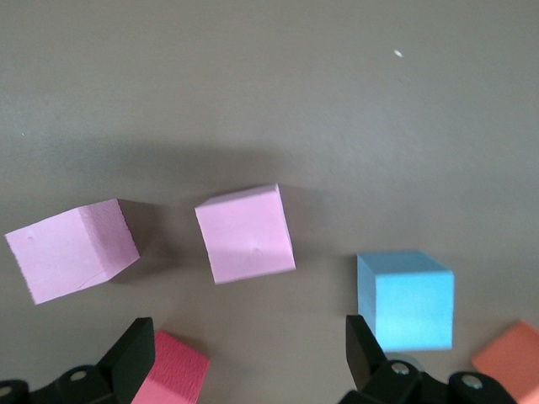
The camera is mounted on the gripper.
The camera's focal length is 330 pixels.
forward distance from the gripper tips along the gripper's pointing direction to the pink block seen at [68, 252] ... 3.4 in.
sideways and up-down end effector shift to the red block seen at [509, 359] ... Right: 8.7 in / down: 3.6 in.
the pink block seen at [68, 252] left/right from fingers ... Left: 5.6 in.
